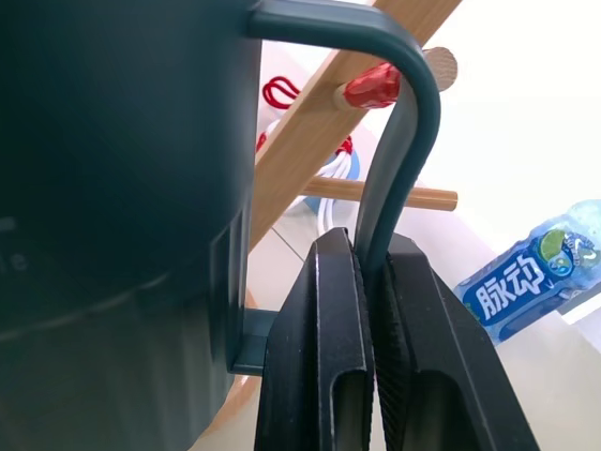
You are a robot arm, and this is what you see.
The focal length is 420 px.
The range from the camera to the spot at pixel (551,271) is 347 mm.
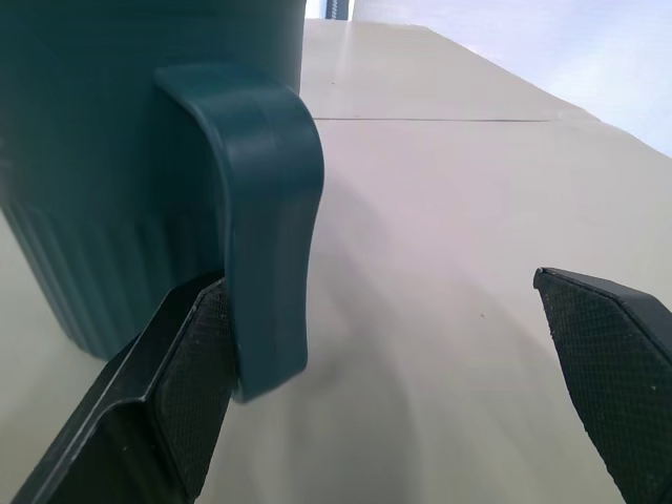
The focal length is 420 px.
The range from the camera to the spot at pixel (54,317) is 133 mm.
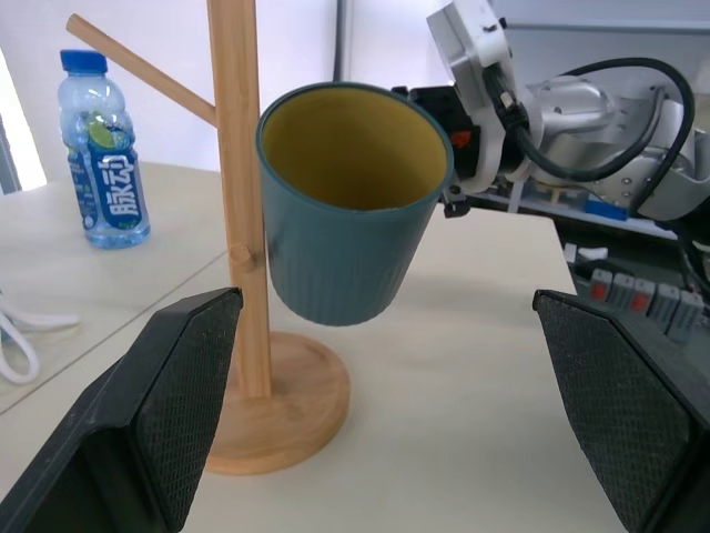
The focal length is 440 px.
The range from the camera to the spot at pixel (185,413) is 70 mm.
